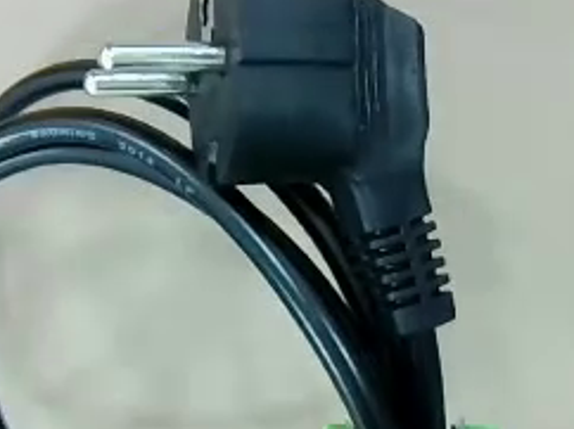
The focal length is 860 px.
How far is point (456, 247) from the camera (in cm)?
22.1
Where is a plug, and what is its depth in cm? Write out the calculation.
Pixel: (297, 74)
Edge pixels: (279, 183), (411, 18)
Span in the image = sqrt((411 - 279)**2 + (183 - 18)**2) = 211 px
Physical span ~ 3.5 cm
Depth = focal length * physical span / span in the image = 860 * 3.5 / 211 = 14.3 cm
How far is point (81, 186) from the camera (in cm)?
21.7
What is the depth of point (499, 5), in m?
0.200
